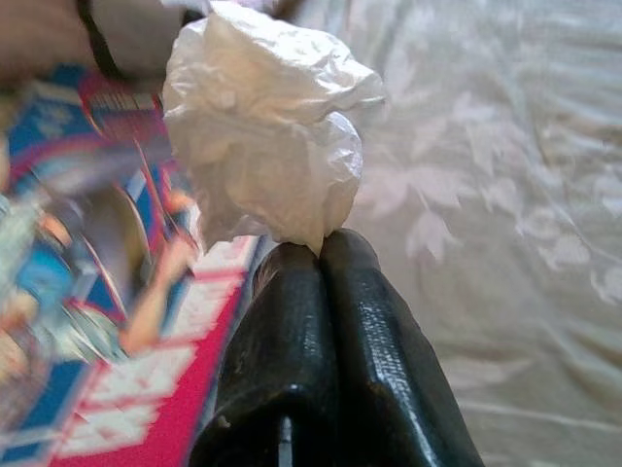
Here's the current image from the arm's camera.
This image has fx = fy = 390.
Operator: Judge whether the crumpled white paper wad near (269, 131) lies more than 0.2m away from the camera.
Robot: nope
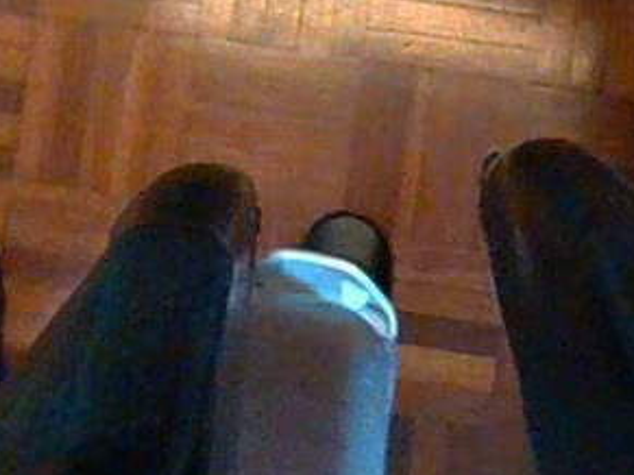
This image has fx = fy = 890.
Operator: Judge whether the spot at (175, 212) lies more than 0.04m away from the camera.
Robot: yep
